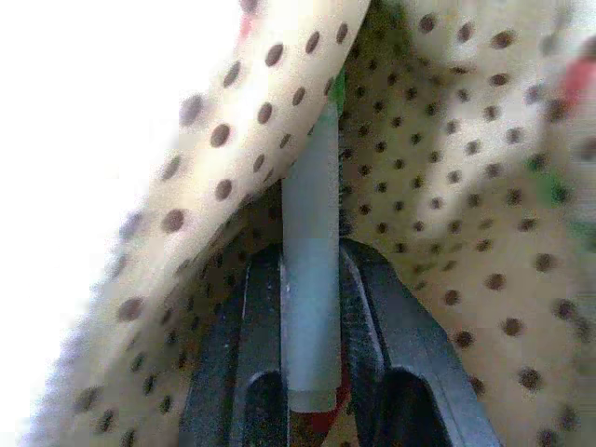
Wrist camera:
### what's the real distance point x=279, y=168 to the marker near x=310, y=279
2.7 centimetres

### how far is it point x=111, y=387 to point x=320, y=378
4.7 centimetres

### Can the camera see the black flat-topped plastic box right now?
nope

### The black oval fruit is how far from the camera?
not in this picture

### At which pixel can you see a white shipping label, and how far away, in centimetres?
not in view

